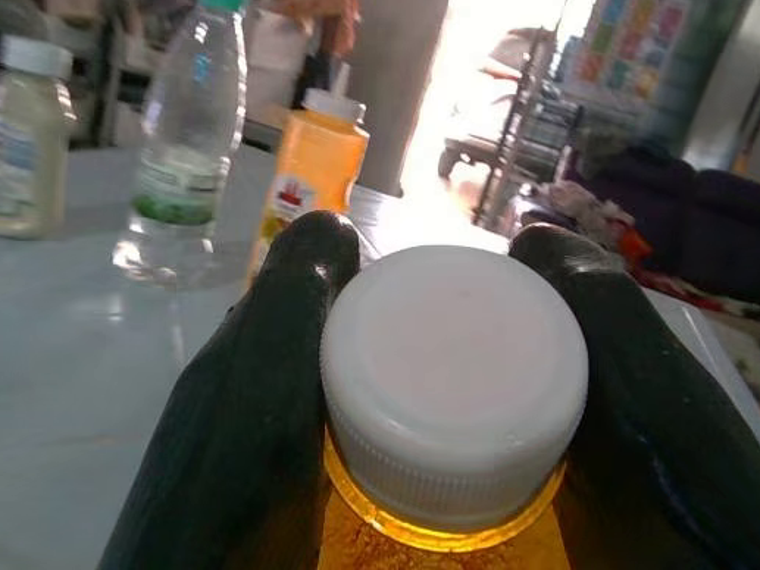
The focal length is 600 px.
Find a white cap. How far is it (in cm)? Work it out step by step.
Position in the image: (456, 363)
Endpoints: (454, 247), (454, 531)
Size in pixels = 531 - 247 = 284 px
Physical size ≈ 3.1 cm
Distance from the camera = focal length · physical size / size in pixels = 600 · 3.1 / 284 = 6.5 cm
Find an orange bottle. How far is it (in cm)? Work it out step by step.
Position in the image: (322, 150)
Endpoints: (277, 168), (351, 188)
Size in pixels = √((351 - 277)² + (188 - 168)²) = 77 px
Physical size ≈ 5.0 cm
Distance from the camera = focal length · physical size / size in pixels = 600 · 5.0 / 77 = 39.0 cm
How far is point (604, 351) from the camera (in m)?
0.064
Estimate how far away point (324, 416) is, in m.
0.063
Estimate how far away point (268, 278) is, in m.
0.074
